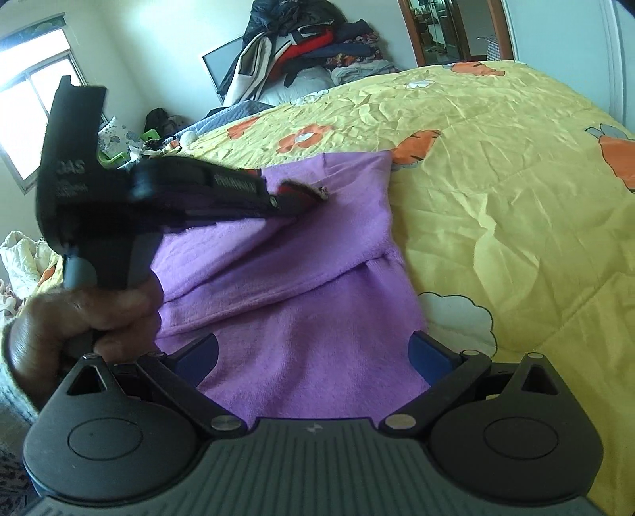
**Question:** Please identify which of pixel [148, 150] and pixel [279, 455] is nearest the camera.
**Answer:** pixel [279, 455]

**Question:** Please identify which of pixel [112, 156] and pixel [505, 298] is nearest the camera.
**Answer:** pixel [505, 298]

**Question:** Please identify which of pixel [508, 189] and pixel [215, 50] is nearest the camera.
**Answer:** pixel [508, 189]

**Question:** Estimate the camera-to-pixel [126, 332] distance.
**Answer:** ~13.2 cm

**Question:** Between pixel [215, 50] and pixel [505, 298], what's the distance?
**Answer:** ~282.9 cm

